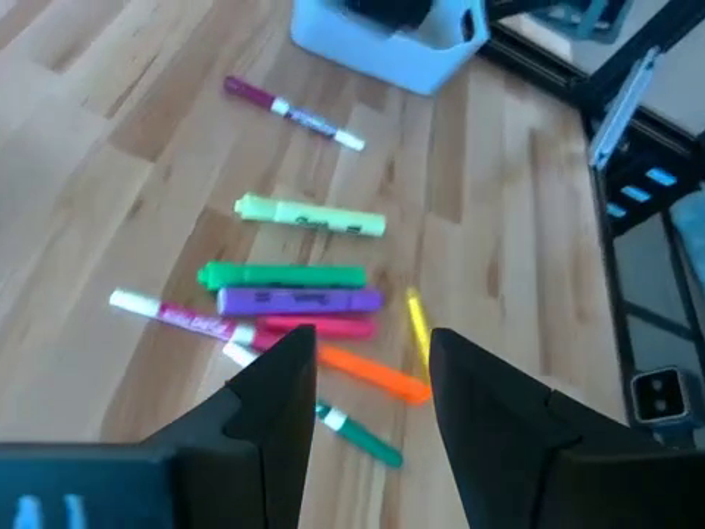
Would the pink-and-white pen at (246, 90) appear on the right or left if this photo were shown mirrored?
Options: left | right
Answer: right
If the photo were rotated 360 degrees, which side would the pink-and-white pen at (246, 90) end up on, left or right?
Options: right | left
Answer: left
